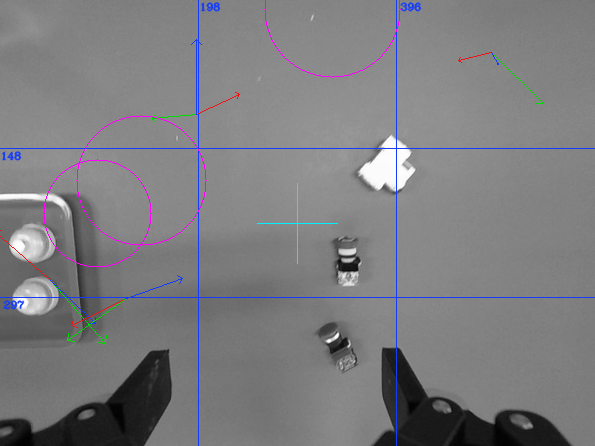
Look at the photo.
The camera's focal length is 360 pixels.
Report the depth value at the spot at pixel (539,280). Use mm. 606
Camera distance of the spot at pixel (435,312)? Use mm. 617
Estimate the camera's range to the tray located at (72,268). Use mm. 594
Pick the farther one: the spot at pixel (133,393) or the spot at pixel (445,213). spot at pixel (445,213)
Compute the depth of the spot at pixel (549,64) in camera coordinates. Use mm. 569
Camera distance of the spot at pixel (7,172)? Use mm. 612
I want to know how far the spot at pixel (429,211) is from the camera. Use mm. 599
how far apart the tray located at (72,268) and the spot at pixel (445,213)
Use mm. 628
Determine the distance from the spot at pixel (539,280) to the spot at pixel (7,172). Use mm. 926
